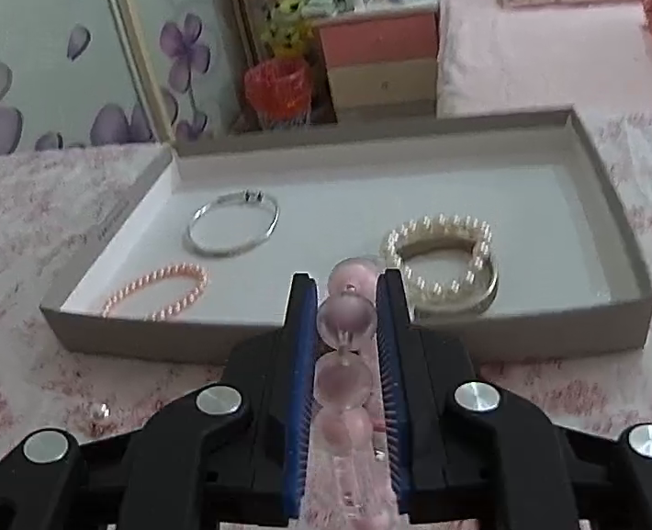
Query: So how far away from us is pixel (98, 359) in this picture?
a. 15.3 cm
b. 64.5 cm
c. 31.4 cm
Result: c
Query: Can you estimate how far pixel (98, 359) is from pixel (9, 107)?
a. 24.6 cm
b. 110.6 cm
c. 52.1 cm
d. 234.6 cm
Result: b
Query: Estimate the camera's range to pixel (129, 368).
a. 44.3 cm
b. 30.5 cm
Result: b
